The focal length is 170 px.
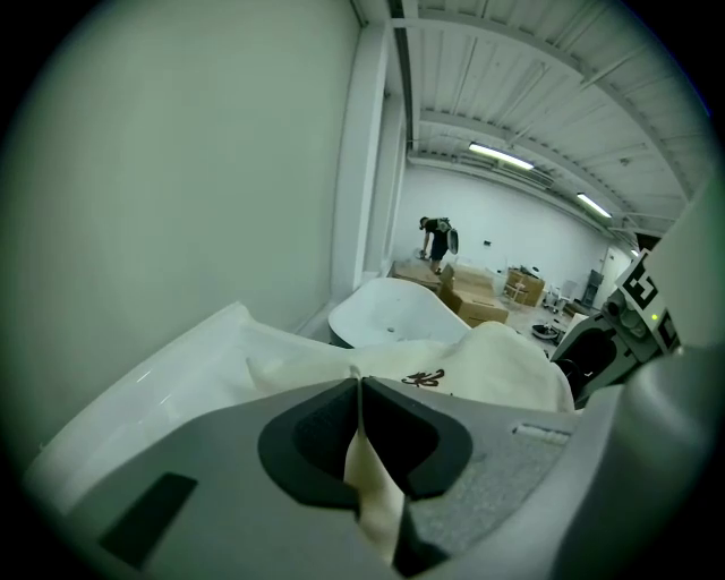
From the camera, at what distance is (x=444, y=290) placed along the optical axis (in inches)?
75.55

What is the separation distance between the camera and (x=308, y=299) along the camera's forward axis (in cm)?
88.9

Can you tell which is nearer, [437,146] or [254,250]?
[254,250]

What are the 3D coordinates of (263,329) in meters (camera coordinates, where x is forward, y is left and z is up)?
(0.302, 0.188, -0.071)

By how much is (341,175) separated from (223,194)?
0.77 meters

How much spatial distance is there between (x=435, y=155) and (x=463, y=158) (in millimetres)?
704

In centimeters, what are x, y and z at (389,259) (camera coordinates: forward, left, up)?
(285.4, -48.1, 55.5)

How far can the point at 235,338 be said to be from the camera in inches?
10.74

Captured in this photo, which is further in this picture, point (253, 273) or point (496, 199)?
point (496, 199)

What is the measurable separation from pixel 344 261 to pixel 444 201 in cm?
364.9

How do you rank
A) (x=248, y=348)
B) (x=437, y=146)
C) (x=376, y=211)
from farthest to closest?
(x=437, y=146) → (x=376, y=211) → (x=248, y=348)

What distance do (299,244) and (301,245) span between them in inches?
0.89

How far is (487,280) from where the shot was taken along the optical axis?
1.78m

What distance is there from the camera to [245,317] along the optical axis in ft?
1.00

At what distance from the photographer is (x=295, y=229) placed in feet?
2.14

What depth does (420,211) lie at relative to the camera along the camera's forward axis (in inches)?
143.90

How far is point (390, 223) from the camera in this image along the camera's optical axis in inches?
102.49
